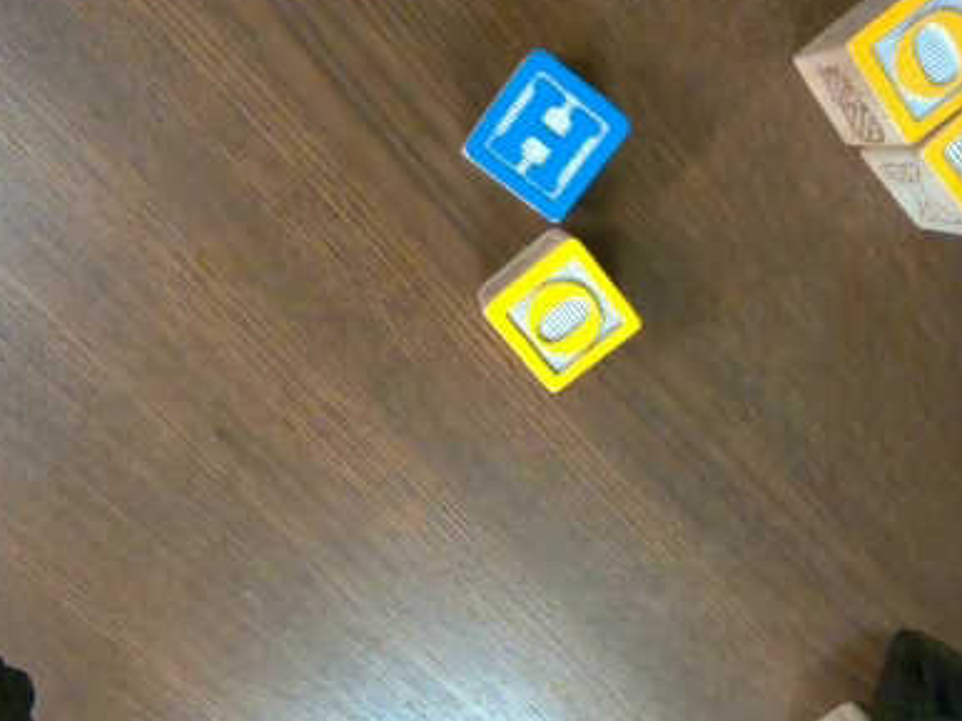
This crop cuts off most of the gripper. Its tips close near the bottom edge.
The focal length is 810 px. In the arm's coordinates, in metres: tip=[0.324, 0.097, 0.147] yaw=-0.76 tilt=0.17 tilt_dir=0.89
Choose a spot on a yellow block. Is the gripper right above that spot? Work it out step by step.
Yellow block: at (933, 51)
Spot straight below the gripper: (433, 376)
Gap right in the image ≈ 0.117 m
Gap up in the image ≈ 0.089 m
Image right, in the arm's axes = (cos(yaw), sin(yaw)) = (cos(-0.76), sin(-0.76)) = (0.725, -0.689)
Image up, in the arm's axes = (-sin(yaw), cos(yaw)) = (0.689, 0.725)
Move = gap right × image right + gap up × image up = 0.117 × (0.725, -0.689) + 0.089 × (0.689, 0.725) = (0.146, -0.016) m
Goal = tip + move = (0.324, 0.097) + (0.146, -0.016) = (0.470, 0.081) m
Distance to move = √(0.146² + (-0.016)²) = 0.147 m
Lined up (within 0.02 m)? 0.147 ≥ 0.02, so no
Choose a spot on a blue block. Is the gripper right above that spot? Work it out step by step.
Blue block: at (552, 133)
Spot straight below the gripper: (433, 376)
Gap right in the image ≈ 0.028 m
Gap up in the image ≈ 0.069 m
Image right, in the arm's axes = (cos(yaw), sin(yaw)) = (cos(-0.76), sin(-0.76)) = (0.725, -0.689)
Image up, in the arm's axes = (-sin(yaw), cos(yaw)) = (0.689, 0.725)
Move = gap right × image right + gap up × image up = 0.028 × (0.725, -0.689) + 0.069 × (0.689, 0.725) = (0.068, 0.031) m
Goal = tip + move = (0.324, 0.097) + (0.068, 0.031) = (0.392, 0.128) m
Distance to move = √(0.068² + 0.031²) = 0.075 m
Lined up (within 0.02 m)? 0.075 ≥ 0.02, so no
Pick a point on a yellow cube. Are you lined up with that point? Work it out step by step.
Yellow cube: at (561, 315)
Spot straight below the gripper: (433, 376)
Gap right in the image ≈ 0.033 m
Gap up in the image ≈ 0.025 m
Image right, in the arm's axes = (cos(yaw), sin(yaw)) = (cos(-0.76), sin(-0.76)) = (0.725, -0.689)
Image up, in the arm's axes = (-sin(yaw), cos(yaw)) = (0.689, 0.725)
Move = gap right × image right + gap up × image up = 0.033 × (0.725, -0.689) + 0.025 × (0.689, 0.725) = (0.041, -0.005) m
Goal = tip + move = (0.324, 0.097) + (0.041, -0.005) = (0.365, 0.092) m
Distance to move = √(0.041² + (-0.005)²) = 0.041 m
Lined up (within 0.02 m)? 0.041 ≥ 0.02, so no
